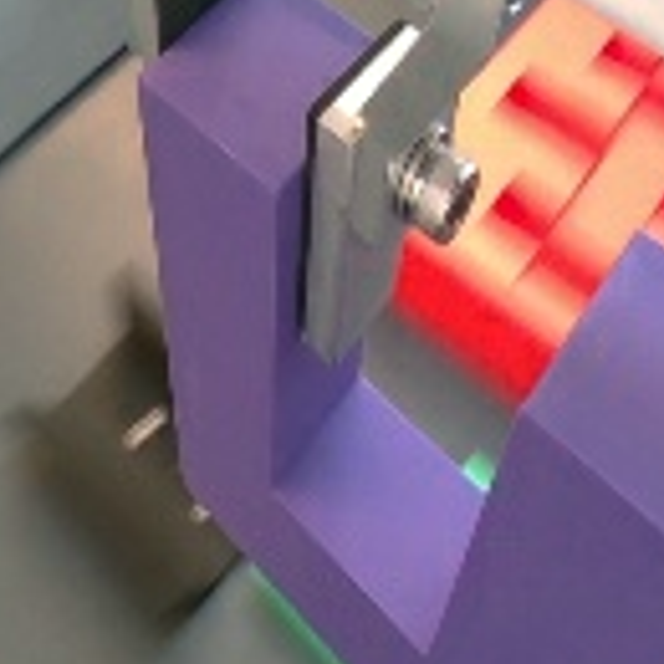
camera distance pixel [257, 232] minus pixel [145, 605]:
-0.27 meters
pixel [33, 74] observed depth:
0.54 meters
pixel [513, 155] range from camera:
0.49 meters
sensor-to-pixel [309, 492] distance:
0.17 meters
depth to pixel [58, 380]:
0.45 meters
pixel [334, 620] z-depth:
0.18 meters
